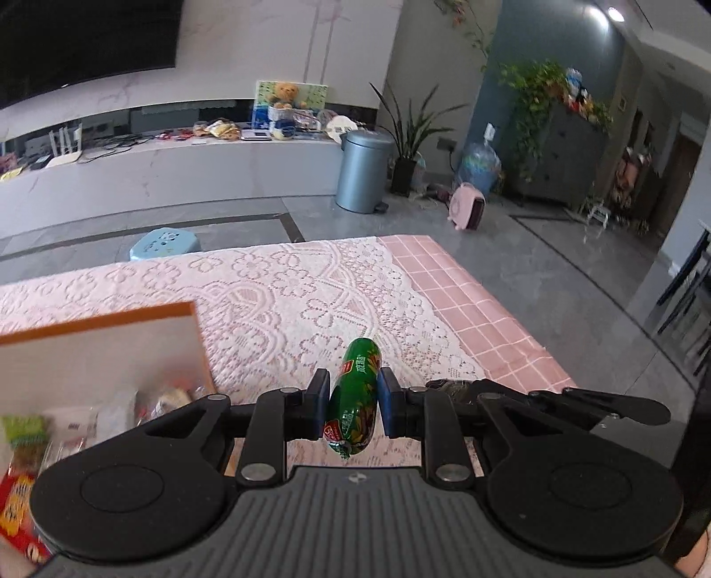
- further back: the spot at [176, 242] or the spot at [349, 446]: spot at [176, 242]
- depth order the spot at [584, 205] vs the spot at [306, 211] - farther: spot at [584, 205]
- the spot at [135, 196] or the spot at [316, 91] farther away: spot at [316, 91]
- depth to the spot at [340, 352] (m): 0.38
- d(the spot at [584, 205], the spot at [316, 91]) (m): 3.13
